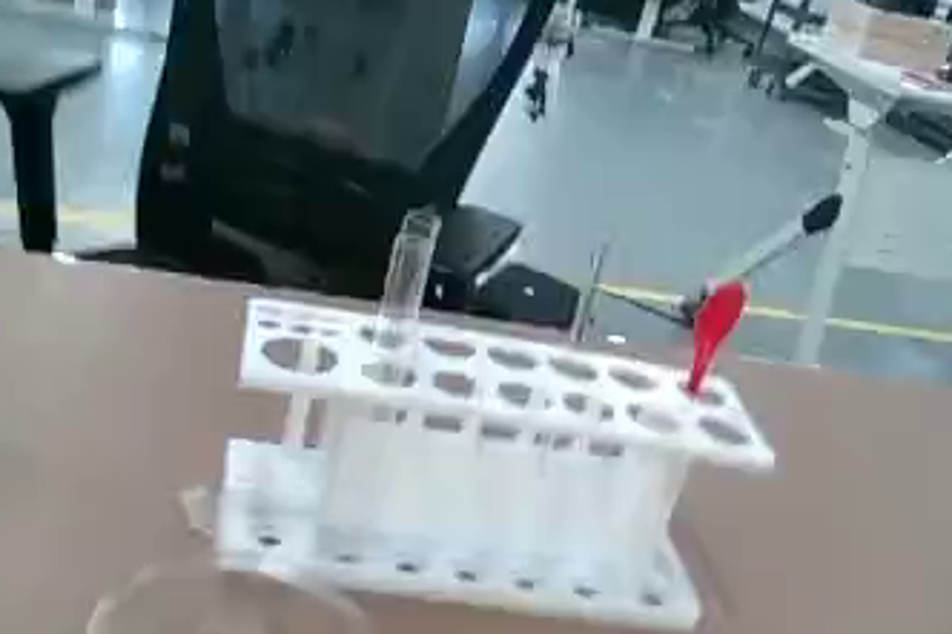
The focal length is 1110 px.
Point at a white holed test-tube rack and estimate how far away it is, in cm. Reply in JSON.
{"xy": [451, 463], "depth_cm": 48.1}
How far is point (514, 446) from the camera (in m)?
0.474
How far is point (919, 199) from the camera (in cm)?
238.3
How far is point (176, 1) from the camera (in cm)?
142.7
